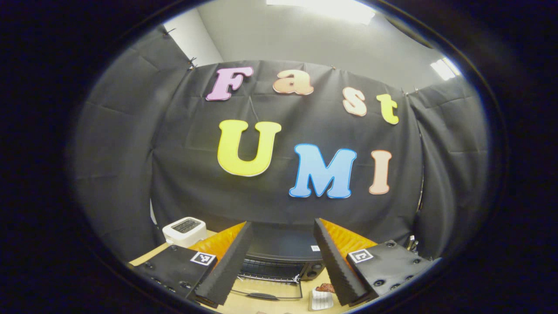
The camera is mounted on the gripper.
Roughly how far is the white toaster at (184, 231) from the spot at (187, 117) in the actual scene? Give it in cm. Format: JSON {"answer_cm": 76.4}
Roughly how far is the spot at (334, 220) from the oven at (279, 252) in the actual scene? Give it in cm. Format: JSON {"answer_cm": 44.4}
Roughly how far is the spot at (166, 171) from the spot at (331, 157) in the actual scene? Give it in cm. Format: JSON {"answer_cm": 102.8}
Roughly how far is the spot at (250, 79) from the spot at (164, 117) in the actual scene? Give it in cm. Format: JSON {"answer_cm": 68.9}
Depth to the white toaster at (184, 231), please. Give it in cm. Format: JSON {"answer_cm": 41.4}
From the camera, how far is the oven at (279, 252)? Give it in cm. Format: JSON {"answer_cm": 37.6}
